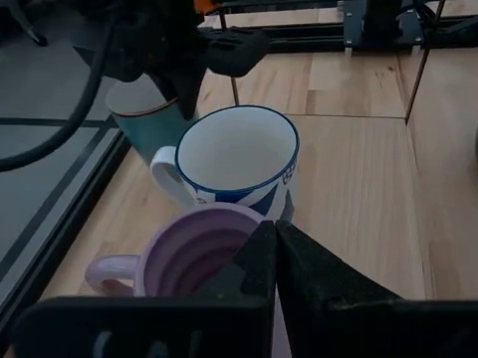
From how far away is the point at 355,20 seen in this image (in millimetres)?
581

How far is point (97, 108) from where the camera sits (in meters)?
2.23

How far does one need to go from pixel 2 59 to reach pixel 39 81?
0.78 m

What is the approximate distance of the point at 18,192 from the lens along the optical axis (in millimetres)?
1774

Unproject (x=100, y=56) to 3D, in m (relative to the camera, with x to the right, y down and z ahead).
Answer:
(-0.091, -0.080, 0.215)

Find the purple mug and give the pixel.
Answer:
(199, 252)

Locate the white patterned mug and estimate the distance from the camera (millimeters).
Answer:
(239, 160), 216 millimeters

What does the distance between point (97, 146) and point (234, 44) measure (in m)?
1.88

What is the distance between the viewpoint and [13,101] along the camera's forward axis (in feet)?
8.13

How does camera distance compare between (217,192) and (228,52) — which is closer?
(217,192)

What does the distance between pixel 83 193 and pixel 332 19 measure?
54.8 cm

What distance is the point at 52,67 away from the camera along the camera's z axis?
2.75 m

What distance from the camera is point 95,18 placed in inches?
9.02

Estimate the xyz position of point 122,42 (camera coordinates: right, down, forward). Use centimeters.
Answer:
(-7.9, -9.3, 22.0)

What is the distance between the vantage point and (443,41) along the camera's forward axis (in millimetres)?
515

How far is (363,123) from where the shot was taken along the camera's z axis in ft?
1.22

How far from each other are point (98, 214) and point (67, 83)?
2541 millimetres

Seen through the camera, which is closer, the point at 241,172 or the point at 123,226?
the point at 241,172

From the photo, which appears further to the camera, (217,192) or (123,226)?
(123,226)
